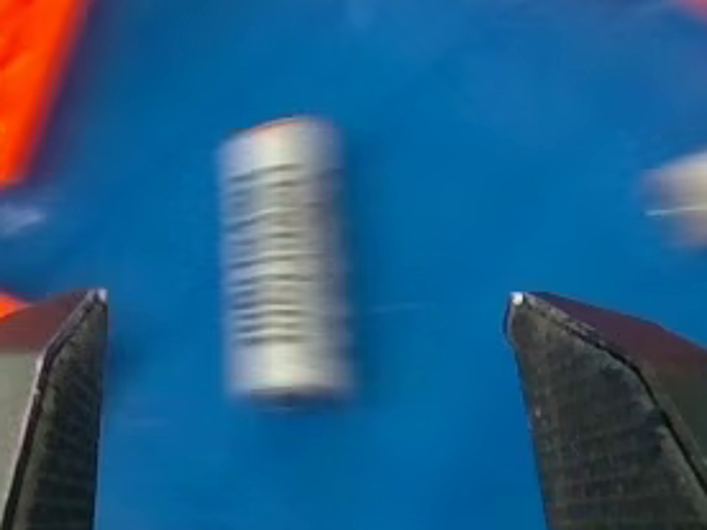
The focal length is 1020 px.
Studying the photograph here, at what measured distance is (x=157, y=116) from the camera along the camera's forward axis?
0.174 meters

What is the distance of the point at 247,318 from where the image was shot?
0.155 metres

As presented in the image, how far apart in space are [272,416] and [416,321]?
0.025 metres

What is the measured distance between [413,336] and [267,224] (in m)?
0.029

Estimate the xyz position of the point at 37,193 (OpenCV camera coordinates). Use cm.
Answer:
(-5.5, -1.3, 17.0)

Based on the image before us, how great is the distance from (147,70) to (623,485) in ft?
0.404

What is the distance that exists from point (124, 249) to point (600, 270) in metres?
0.073

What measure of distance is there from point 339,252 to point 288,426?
0.029 m

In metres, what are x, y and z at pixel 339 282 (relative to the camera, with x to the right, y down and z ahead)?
(-0.003, 0.003, 0.157)

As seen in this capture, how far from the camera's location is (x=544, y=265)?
15.6 cm

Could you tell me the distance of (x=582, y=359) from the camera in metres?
0.089

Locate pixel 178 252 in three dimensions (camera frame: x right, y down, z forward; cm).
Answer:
(-2.9, -0.2, 16.3)

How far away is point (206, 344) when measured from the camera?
0.510ft

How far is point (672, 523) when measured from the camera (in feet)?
0.242

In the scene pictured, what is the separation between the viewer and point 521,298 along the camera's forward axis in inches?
4.28

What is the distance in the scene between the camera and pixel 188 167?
17.0 cm

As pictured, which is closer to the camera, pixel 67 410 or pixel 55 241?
pixel 67 410

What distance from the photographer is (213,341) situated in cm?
15.6
